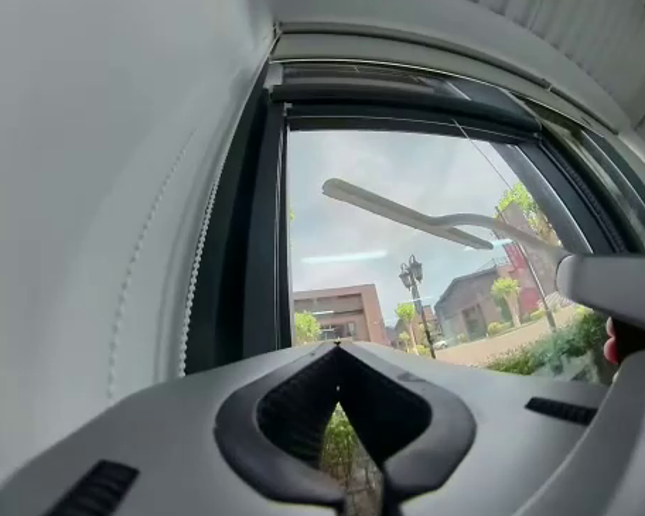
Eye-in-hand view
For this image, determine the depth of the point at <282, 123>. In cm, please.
34.4 cm.
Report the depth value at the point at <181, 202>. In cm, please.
15.7 cm.
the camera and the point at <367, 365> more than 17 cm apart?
Nope.
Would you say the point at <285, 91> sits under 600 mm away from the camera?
Yep.
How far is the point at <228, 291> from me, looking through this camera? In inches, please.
7.2 in.
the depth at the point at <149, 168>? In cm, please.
11.1 cm.
